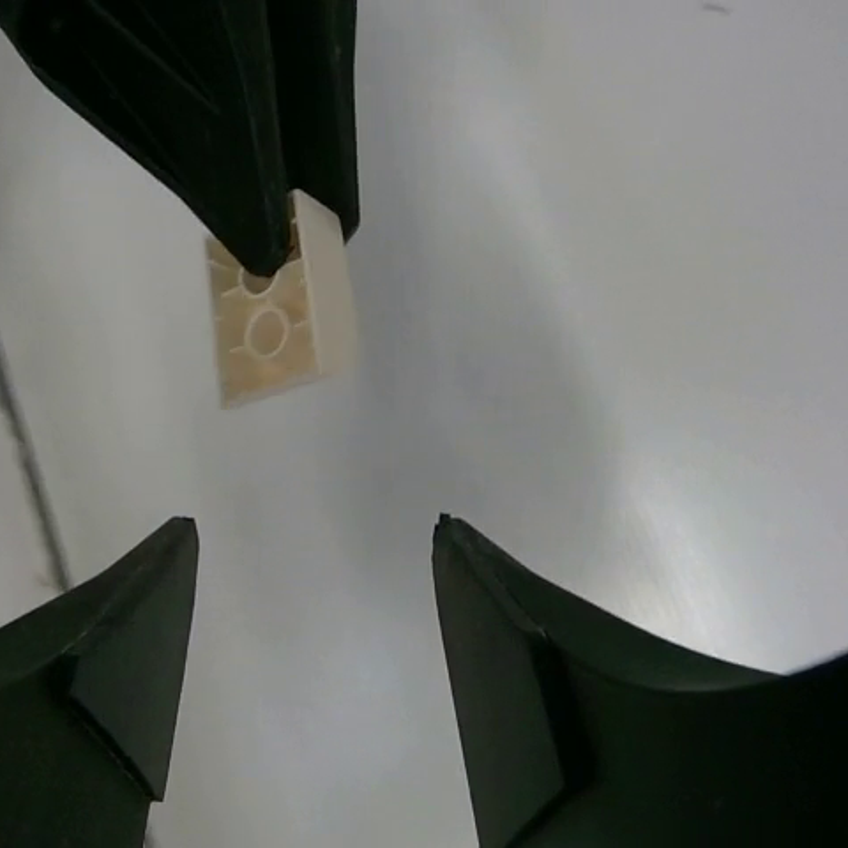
(1) Tell me the sideways distance I'd have to cover to line up with the cream lego located at (271, 318). Roughly is fine.
Solution: 0.01 meters left or so.
(2) What is the forward (approach-axis) distance from the jaw tips to the cream lego located at (271, 318)? Roughly is fine.
Solution: Something like 0.05 meters.
